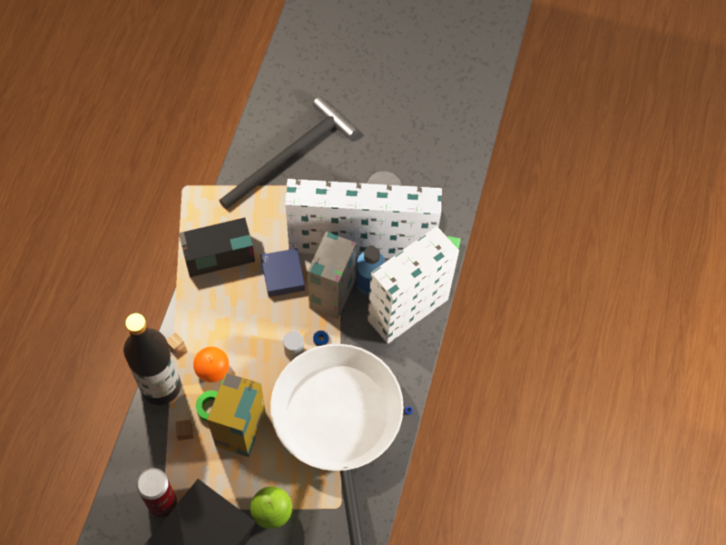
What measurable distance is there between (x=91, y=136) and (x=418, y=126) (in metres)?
1.098

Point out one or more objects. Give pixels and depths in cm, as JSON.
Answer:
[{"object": "cylinder", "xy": [293, 344], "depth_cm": 210.6}, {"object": "can", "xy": [156, 492], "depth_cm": 189.9}]

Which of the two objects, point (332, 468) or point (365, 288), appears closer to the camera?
point (332, 468)

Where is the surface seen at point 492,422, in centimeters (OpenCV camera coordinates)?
(31.2, 36.2, 275.5)

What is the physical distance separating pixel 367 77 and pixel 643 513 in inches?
47.12

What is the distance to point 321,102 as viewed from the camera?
2368 mm

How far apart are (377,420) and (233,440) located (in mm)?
273

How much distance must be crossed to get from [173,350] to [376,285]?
1.365 feet

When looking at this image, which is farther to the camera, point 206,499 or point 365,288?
point 365,288

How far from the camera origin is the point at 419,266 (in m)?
2.001

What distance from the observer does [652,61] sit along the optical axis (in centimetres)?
322.5

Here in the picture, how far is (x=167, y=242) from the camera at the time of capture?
2.943 metres

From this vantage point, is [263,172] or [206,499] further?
[263,172]

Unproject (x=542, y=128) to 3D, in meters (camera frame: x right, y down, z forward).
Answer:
(0.490, -0.393, 3.119)

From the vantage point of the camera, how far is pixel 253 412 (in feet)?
6.490

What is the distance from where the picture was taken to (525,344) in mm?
2844

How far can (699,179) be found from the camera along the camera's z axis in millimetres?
3062

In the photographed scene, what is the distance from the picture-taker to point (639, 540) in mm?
2641
